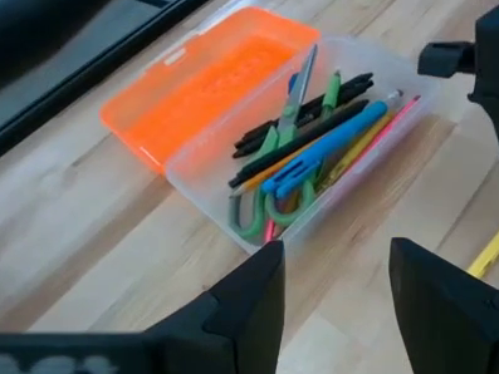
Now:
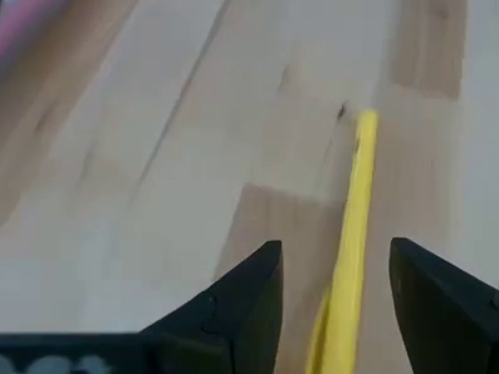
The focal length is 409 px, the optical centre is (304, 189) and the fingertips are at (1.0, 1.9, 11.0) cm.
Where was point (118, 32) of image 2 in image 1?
[406, 187]
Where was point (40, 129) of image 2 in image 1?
[352, 243]
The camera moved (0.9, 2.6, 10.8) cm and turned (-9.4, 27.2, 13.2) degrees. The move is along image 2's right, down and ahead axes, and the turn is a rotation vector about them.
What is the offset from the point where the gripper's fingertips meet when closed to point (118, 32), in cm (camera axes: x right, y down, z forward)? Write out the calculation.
In image 1: (406, 187)
Lens distortion: small
With the camera's turn undone = (406, 187) rotated by (9.4, -27.2, -13.2) degrees = (198, 118)
Shift in y = 118 - 32 = 86 px
Pixels from centre = 118 - 189 = -71 px
Depth = (focal length * move down - pixels from centre * move ahead) / shift = (409 * 2.6 - (-71) * 10.8) / 86 = (1063.4 - (-766.8)) / 86 = 1830.2 / 86 = 21.3 cm
Right of the camera ~ -9.8 cm
Down from the camera ~ -8.3 cm
From the fingertips = (right, down, depth) - fingertips = (-9.8, -8.3, 21.3) - (1.0, 1.9, 11.0) = (-10.8, -10.2, 10.3) cm
Would the fingertips close on that exact spot? no
